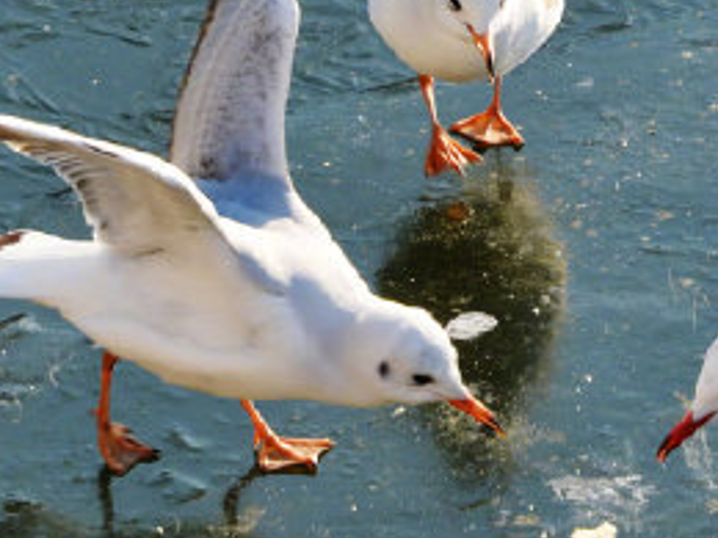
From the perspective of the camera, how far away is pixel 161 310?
5.77 metres

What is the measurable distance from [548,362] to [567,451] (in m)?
0.40

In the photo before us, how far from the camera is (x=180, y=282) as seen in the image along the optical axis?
18.9ft

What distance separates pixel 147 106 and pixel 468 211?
1.12m

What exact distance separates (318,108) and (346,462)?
1829 millimetres

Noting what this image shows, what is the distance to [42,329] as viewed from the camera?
6501 mm

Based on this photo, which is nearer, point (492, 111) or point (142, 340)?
point (142, 340)

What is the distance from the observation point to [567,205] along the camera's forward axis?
271 inches

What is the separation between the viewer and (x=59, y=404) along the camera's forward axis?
6.20m

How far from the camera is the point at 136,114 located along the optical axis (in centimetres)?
741

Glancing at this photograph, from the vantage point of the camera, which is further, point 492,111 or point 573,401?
point 492,111

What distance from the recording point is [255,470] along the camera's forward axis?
593cm

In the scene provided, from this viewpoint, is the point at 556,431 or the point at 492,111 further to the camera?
the point at 492,111

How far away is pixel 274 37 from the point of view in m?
6.34

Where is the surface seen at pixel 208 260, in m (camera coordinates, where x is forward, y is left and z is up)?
(5.72, 0.35, 0.02)

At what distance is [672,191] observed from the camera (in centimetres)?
684

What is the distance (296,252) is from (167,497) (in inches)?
26.2

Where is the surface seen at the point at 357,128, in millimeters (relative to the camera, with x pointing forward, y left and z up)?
(7418, 4, 434)

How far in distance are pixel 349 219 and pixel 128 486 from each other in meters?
1.35

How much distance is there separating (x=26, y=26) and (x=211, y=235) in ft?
7.90

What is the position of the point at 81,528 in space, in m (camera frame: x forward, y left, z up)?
(5.75, 0.65, -0.61)
